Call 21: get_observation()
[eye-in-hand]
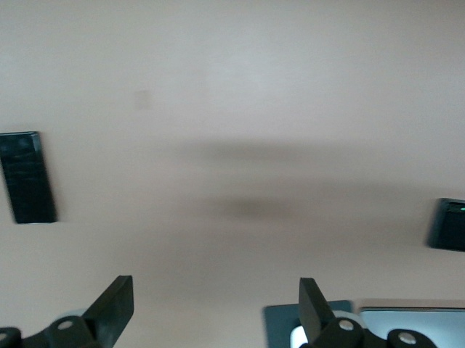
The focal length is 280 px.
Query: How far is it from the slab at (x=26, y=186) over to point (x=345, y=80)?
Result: 539 millimeters
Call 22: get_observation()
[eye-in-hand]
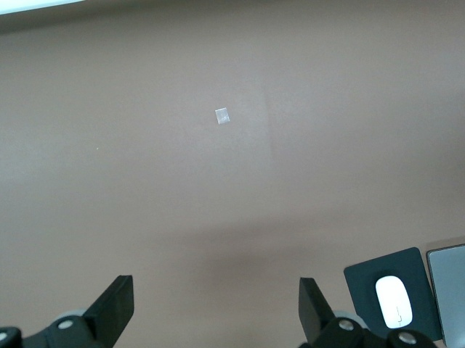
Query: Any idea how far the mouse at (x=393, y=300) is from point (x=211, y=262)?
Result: 380 millimeters
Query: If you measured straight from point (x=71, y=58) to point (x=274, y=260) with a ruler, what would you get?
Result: 614 millimeters
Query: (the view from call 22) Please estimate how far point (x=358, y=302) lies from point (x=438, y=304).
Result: 160 millimeters
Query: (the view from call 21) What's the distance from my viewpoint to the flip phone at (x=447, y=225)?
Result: 453 millimeters
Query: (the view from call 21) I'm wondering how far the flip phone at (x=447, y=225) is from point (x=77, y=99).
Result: 627 millimeters
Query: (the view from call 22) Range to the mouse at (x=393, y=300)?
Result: 571 millimeters
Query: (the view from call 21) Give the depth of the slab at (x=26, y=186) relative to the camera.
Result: 471 millimeters
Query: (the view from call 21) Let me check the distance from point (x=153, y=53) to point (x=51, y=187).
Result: 286 millimeters
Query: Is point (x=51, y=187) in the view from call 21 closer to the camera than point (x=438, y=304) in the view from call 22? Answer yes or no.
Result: yes
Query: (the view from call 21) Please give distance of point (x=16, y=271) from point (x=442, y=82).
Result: 783 millimeters
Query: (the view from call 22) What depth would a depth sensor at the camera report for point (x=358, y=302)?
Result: 590 millimeters
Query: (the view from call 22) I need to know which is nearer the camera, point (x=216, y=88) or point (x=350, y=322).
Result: point (x=350, y=322)
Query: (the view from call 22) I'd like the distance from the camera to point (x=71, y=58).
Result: 596 millimeters
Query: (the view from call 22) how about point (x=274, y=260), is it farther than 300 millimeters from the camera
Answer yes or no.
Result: yes
